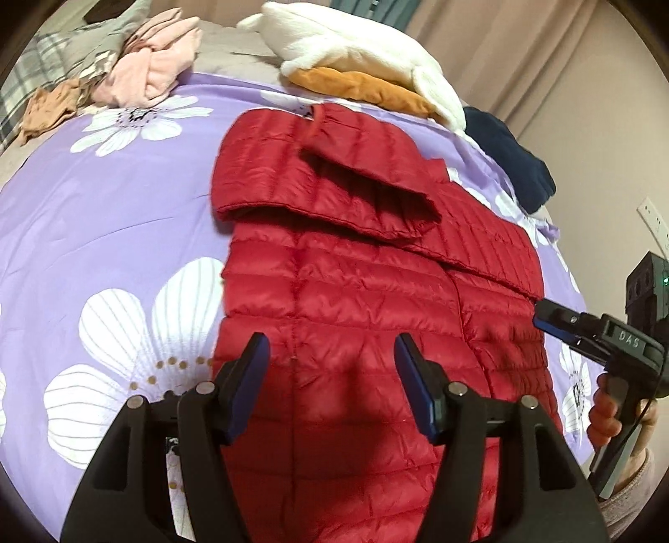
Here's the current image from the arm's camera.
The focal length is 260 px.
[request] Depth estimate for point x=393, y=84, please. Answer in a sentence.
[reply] It's 44.4 cm away.
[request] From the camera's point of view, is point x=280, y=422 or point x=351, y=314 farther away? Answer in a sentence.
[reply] That would be point x=351, y=314.
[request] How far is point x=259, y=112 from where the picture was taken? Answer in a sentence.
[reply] The camera is 23.8 cm from point x=259, y=112.
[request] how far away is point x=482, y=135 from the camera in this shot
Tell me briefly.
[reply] 51.8 cm or so.
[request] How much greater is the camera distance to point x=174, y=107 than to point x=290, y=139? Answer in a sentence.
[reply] That's about 10.9 cm.
